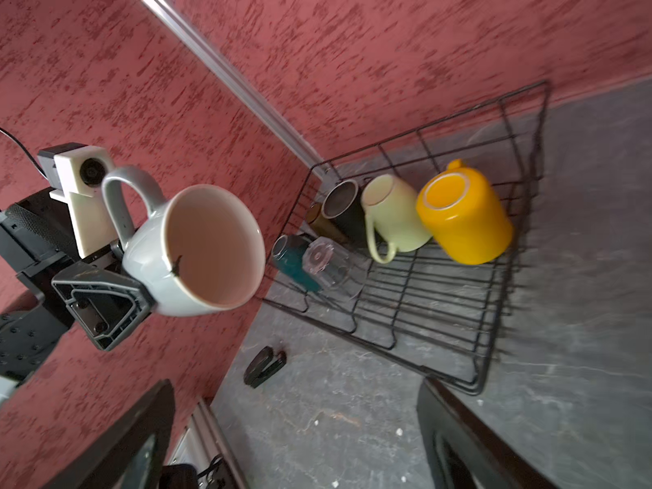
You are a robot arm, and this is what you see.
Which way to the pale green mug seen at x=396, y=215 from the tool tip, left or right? right
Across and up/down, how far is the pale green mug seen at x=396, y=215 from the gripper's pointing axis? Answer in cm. right: 15; down: 6
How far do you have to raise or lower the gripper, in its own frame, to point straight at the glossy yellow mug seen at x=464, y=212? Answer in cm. down: 2
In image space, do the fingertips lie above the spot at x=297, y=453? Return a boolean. true
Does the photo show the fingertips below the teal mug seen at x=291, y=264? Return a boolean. true
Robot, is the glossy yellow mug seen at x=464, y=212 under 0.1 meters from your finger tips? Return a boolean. false
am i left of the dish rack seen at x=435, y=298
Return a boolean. true
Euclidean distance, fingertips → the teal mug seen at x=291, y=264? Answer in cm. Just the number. 42
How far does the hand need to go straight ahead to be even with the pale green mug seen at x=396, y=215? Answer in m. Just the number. 0.31
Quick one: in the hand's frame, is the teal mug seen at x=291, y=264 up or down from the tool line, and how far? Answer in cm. down: 18
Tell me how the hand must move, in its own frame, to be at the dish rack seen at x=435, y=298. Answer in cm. right: 21; down: 16; forward: 26
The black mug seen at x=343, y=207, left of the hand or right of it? right
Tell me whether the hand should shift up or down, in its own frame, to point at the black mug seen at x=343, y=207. down
